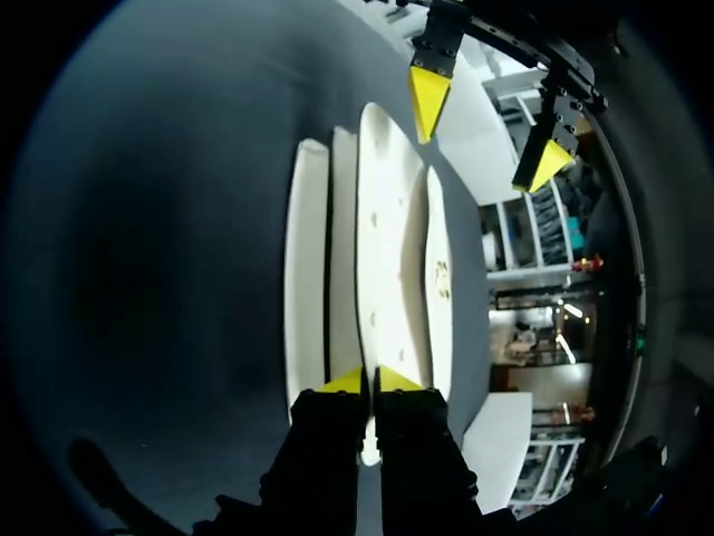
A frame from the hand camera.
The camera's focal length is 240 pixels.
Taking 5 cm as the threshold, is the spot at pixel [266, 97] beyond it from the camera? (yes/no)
Yes.
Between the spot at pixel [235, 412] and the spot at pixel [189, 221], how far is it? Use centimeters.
The distance is about 9.7 cm.
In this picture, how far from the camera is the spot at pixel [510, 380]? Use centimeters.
Somewhere near 315.8 cm.
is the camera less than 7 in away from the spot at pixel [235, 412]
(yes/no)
Yes.
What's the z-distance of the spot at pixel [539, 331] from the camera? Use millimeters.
Roughly 2924 mm.
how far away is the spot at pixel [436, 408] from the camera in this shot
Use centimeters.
Close to 6.8 cm.
